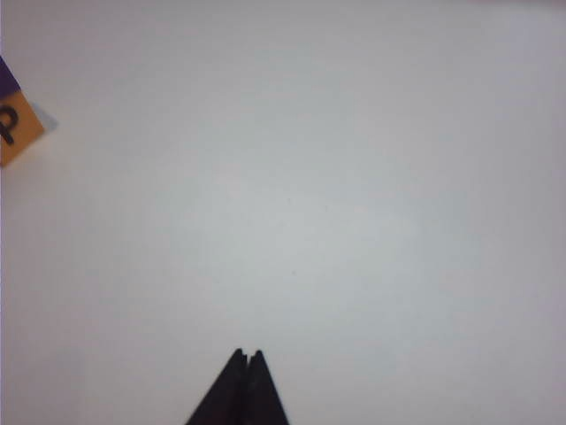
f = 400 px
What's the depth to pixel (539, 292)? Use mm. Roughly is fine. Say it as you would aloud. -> Two hundred sixty-eight millimetres
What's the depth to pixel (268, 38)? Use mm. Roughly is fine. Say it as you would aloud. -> Four hundred sixty-four millimetres
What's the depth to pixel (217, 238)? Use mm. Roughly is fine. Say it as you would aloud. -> Two hundred ninety-eight millimetres
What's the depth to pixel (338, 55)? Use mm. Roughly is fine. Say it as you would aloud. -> Four hundred forty-two millimetres
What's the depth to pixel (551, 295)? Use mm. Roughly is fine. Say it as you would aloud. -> Two hundred sixty-seven millimetres
